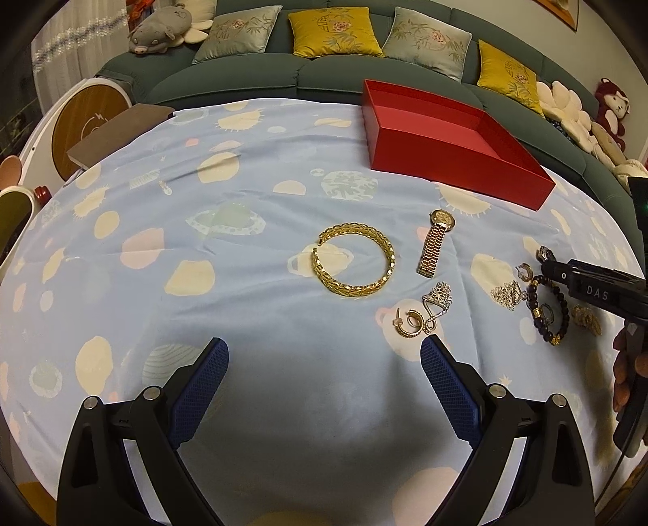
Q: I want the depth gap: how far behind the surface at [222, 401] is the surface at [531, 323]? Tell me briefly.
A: I'd say 3.4 centimetres.
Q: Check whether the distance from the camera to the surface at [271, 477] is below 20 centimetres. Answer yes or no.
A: yes
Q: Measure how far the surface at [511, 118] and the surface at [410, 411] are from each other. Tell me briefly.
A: Best guess: 111.9 centimetres.
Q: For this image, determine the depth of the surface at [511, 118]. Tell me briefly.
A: Its depth is about 65.2 centimetres.
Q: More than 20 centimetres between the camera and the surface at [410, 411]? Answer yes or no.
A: no
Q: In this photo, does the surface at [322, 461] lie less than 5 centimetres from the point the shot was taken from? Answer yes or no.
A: no
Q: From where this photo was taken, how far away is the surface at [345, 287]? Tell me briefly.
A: 15.3 centimetres.
